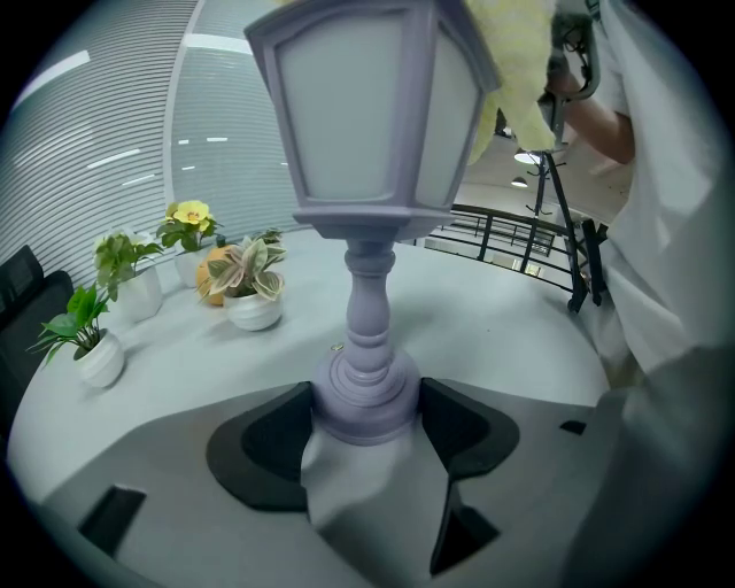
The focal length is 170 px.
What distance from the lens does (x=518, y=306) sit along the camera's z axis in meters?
0.213

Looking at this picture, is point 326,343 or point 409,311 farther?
point 409,311

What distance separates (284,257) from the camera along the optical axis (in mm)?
393

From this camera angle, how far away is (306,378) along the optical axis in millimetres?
118

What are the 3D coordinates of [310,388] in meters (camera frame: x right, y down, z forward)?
(-0.037, 0.061, 0.101)

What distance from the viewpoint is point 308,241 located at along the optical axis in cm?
57.0

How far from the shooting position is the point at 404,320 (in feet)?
0.604

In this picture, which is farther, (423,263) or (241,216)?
(241,216)

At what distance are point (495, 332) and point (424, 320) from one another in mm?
82

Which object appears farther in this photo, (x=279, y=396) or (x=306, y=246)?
(x=306, y=246)

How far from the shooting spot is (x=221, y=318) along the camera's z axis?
0.575ft

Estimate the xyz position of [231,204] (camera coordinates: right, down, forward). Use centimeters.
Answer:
(-56.5, -37.3, 55.9)

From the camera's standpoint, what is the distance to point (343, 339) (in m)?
0.157

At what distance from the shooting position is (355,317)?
0.274ft

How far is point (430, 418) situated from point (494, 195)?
4.415 meters

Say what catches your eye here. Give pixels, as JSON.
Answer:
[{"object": "lamp", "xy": [369, 125]}]

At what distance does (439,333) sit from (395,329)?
1.77 inches

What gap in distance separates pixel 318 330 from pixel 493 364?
166 millimetres
